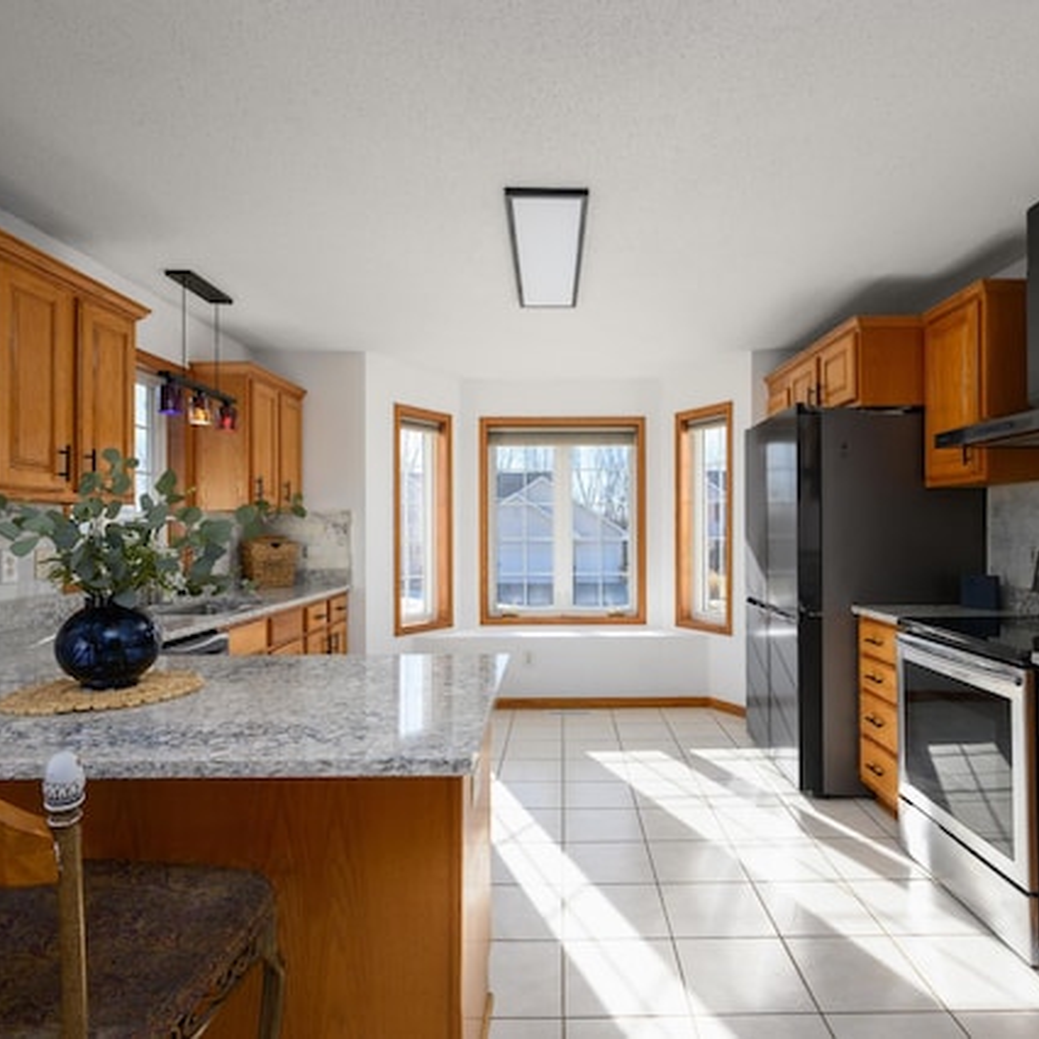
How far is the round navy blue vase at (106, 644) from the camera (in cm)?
152.0
